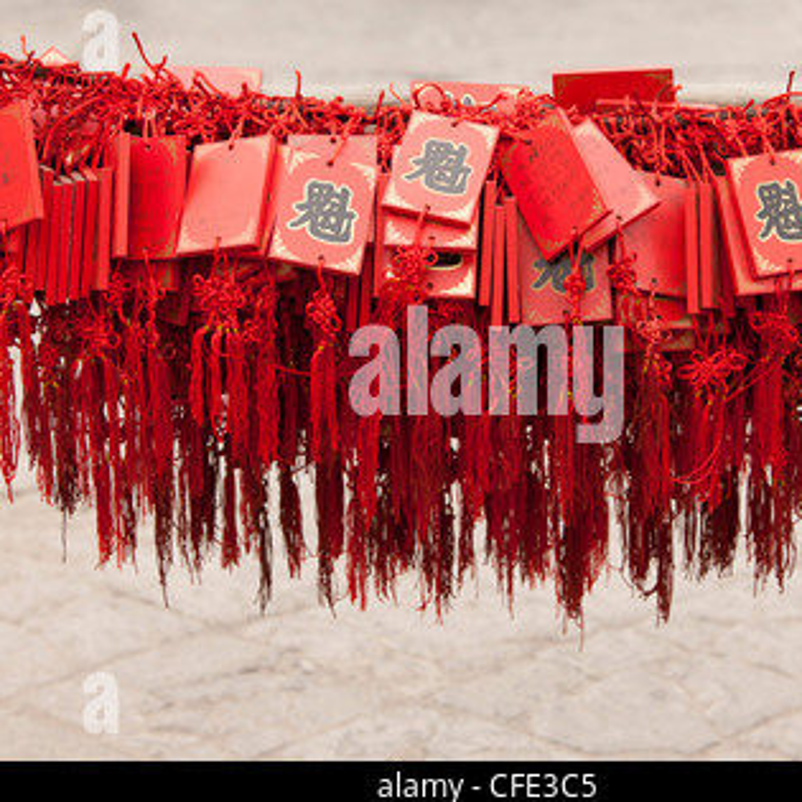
Would the red plastic tag @ column 553, row 184 be more than 0.7 m from the camera in this shot? Yes or no?
yes
How far does the camera sit from the surface at column 614, row 197? In m, please.
1.52
The red plastic tag @ column 553, row 184 from the surface at column 235, row 278, distance? In m, please.
0.25
Depth to the surface at column 673, row 278, please. In m, please.
1.54
distance camera the surface at column 235, row 278
In m, please.
1.53
is the camera less than 0.9 m away from the surface at column 734, row 248
Yes or no?
no
What distance separates the surface at column 734, row 248 from the surface at column 673, row 278? In m, please.
0.05
